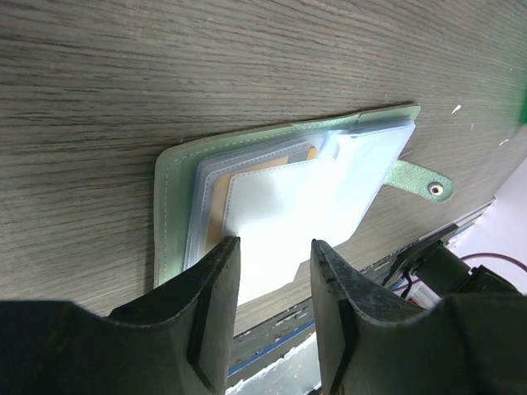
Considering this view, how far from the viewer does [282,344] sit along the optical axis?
13.91 inches

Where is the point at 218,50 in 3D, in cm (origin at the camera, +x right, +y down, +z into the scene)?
(-1.3, -4.2, 10.2)

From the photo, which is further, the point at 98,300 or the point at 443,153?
the point at 443,153

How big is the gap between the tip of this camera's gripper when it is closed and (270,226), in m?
0.02

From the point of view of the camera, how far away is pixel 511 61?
256 mm

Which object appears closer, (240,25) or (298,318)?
(240,25)

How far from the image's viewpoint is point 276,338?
337 mm

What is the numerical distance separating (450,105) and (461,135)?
0.08 m

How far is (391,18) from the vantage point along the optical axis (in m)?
0.14

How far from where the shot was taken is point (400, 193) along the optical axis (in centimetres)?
29.2

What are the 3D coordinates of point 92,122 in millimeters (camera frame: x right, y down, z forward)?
(-44, -19, 93)

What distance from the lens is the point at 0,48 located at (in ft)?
0.24

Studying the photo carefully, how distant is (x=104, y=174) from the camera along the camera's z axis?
106 mm

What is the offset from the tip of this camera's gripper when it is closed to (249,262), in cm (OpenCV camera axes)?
(-1.1, 1.3, 2.9)

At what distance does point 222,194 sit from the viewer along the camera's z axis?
131mm

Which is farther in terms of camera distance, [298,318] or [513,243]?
[513,243]

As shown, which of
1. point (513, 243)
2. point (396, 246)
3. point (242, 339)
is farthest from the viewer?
point (513, 243)

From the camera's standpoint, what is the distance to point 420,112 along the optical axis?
0.21 meters

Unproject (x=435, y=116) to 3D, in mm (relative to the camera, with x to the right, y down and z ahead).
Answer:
(117, -54, 235)

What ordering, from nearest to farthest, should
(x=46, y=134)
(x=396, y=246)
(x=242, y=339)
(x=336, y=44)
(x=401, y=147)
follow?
(x=46, y=134) < (x=336, y=44) < (x=401, y=147) < (x=242, y=339) < (x=396, y=246)

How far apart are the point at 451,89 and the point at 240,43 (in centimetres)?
17.2

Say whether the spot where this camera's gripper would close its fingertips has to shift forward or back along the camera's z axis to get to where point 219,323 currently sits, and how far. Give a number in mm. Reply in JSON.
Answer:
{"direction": "back", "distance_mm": 51}

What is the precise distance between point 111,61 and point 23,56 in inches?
0.69

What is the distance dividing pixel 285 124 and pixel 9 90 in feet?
0.29

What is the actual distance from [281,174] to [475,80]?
0.18 metres

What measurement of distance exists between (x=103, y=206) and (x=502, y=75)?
0.956 feet

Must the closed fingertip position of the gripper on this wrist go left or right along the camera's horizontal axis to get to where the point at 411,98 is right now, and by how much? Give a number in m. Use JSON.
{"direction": "right", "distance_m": 0.078}
